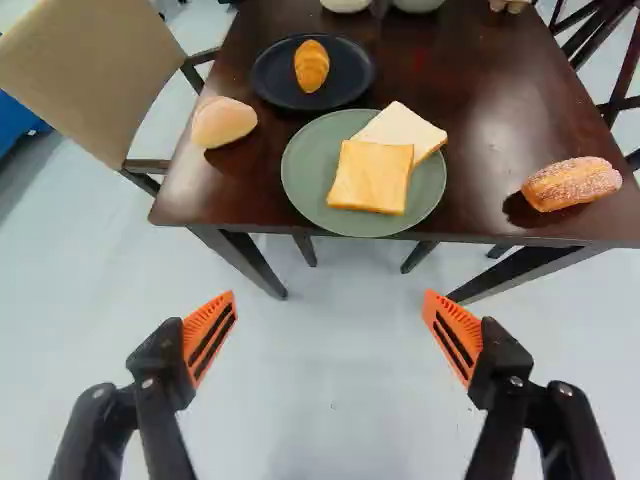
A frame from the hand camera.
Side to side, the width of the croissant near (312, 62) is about 7 centimetres.
